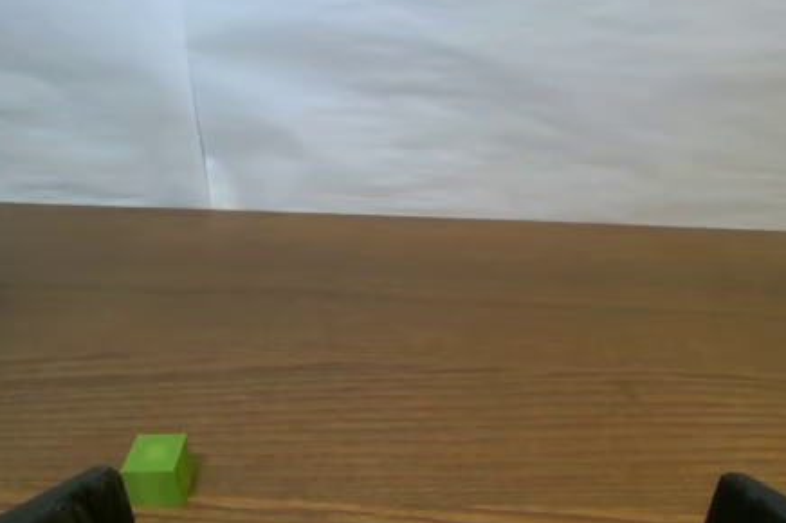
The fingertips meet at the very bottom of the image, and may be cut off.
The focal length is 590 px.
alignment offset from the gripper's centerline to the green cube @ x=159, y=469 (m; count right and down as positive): (-0.13, 0.13)
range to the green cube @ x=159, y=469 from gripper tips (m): 0.24
